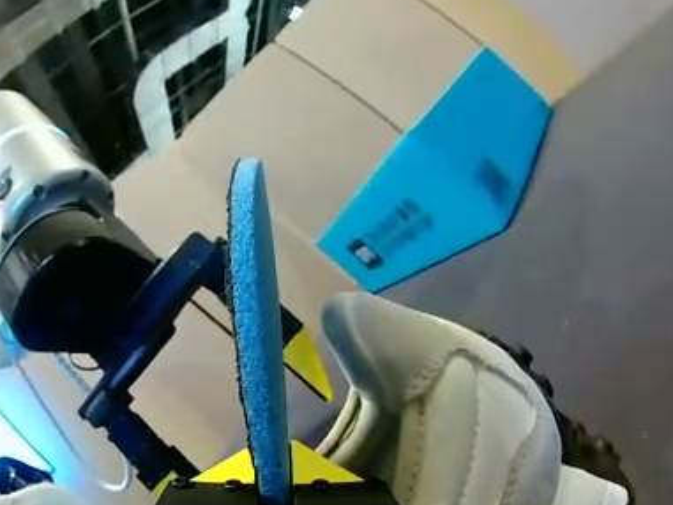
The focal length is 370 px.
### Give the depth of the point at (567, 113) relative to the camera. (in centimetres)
~42.0 centimetres

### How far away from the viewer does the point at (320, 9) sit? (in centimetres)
~186.1 centimetres

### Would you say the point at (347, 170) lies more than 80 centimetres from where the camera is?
Yes

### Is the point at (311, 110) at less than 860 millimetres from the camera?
No

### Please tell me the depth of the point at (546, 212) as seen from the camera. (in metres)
~0.308 metres

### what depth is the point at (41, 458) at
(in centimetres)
~115.9 centimetres

